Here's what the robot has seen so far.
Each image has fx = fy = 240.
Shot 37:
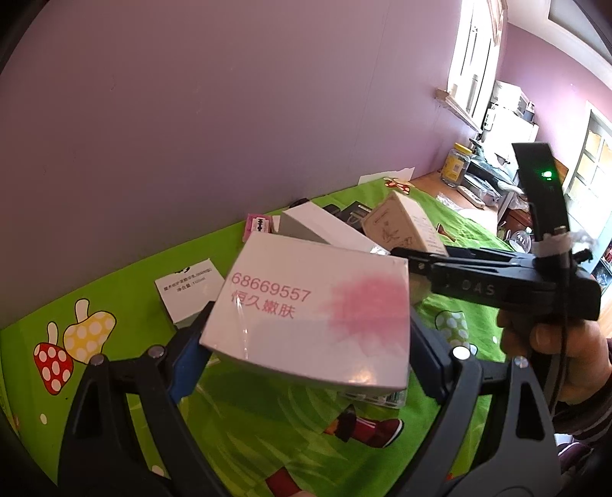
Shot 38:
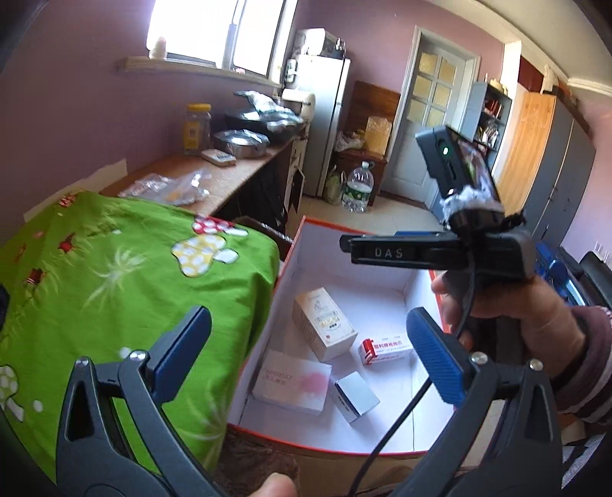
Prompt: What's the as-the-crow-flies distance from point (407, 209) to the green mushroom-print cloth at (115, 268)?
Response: 268.5 centimeters

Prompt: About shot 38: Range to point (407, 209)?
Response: 249.2 centimeters

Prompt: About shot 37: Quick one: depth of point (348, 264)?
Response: 10.2 centimeters

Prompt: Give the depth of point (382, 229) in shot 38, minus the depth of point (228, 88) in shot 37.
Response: 178.5 centimeters

